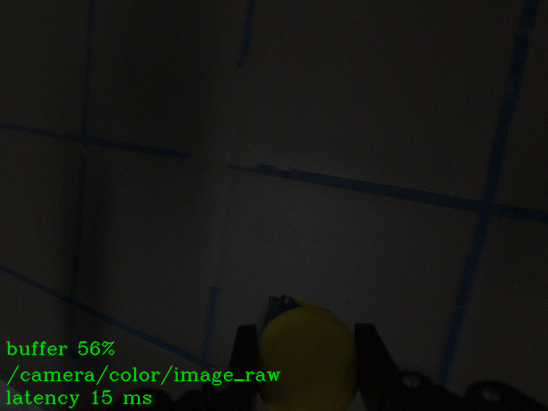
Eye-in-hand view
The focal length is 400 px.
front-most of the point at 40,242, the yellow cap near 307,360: yellow cap near 307,360
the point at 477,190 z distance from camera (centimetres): 32
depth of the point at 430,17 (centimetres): 32
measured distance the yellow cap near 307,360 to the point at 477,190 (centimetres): 24
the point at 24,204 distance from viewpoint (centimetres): 62
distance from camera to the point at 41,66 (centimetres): 57
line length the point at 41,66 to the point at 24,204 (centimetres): 21
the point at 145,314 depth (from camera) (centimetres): 51
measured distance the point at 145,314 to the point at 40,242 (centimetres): 23
